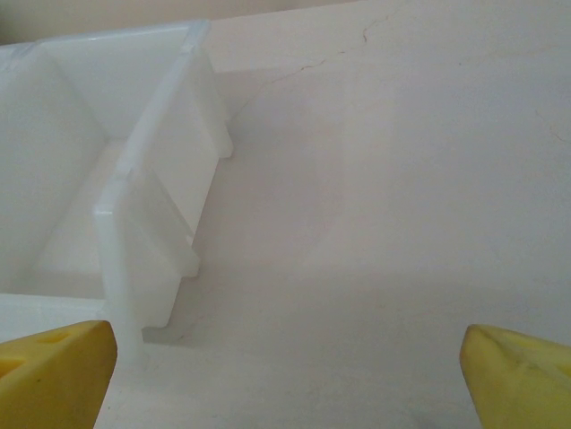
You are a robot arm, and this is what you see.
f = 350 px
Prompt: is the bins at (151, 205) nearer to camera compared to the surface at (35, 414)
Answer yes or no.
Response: No

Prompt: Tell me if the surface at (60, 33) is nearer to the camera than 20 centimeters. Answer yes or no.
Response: No

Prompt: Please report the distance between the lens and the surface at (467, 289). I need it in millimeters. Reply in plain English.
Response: The depth of the surface at (467, 289) is 161 millimeters.

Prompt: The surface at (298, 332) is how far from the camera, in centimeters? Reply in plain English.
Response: The camera sees the surface at (298, 332) at a depth of 16.2 centimeters.

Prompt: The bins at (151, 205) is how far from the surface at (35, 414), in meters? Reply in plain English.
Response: As the crow flies, the surface at (35, 414) to the bins at (151, 205) is 0.088 meters.

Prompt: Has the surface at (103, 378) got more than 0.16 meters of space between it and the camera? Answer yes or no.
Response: No

